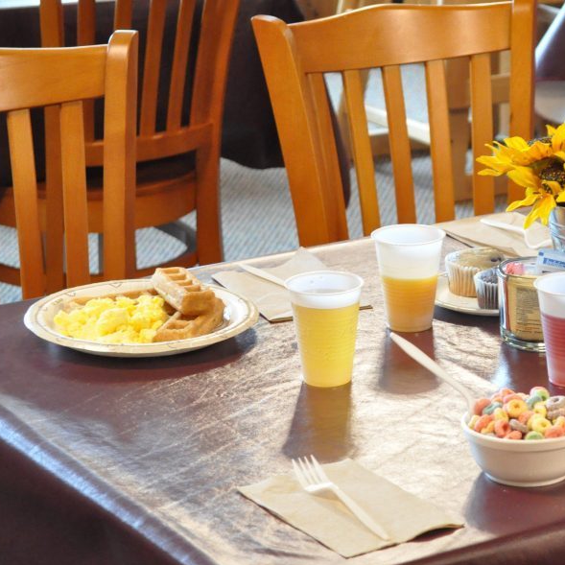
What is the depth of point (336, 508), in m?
1.861
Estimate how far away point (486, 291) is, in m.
2.235
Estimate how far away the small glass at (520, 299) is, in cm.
214.7
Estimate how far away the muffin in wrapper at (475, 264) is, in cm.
228.1
